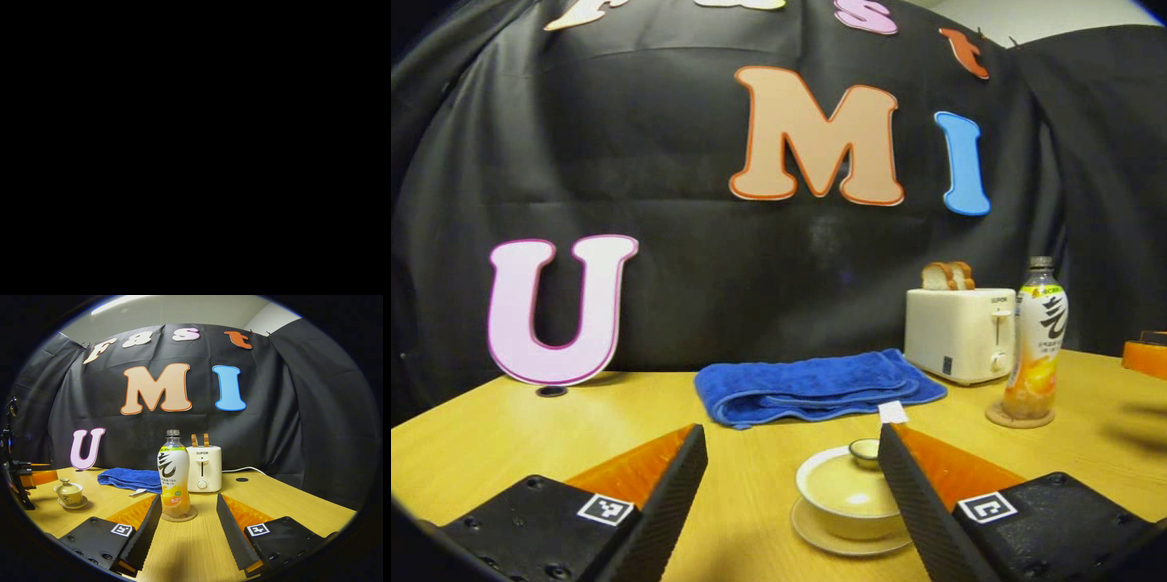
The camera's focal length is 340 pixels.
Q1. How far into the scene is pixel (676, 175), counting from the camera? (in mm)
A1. 517 mm.

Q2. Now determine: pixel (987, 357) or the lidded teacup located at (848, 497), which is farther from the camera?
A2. Pixel (987, 357).

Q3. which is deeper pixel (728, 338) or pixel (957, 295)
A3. Pixel (728, 338).

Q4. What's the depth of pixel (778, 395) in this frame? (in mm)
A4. 371 mm.

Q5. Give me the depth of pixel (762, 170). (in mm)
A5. 537 mm.

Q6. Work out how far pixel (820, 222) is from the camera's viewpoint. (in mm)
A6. 580 mm.

